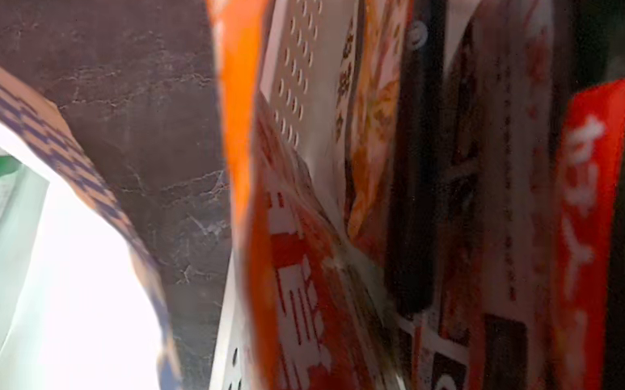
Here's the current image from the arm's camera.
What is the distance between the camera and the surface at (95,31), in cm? Estimated at 35.3cm.
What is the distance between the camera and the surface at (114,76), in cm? Estimated at 34.7cm.
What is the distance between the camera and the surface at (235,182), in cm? Estimated at 8.6cm.
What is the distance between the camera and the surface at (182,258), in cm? Estimated at 32.9cm.
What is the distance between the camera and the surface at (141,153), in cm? Estimated at 33.9cm.
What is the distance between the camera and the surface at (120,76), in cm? Estimated at 34.6cm.
